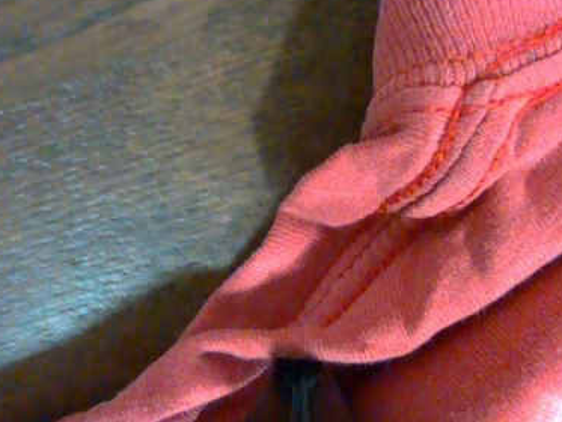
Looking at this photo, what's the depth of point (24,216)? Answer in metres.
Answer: Approx. 0.089 m.
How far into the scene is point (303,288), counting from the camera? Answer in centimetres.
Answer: Approx. 8.5 cm.
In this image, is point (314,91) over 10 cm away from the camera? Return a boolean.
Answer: False
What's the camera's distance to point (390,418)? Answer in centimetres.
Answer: Approx. 8.3 cm.
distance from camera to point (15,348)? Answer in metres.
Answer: Approx. 0.100 m.
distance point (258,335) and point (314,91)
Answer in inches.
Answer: Approx. 1.7 in.
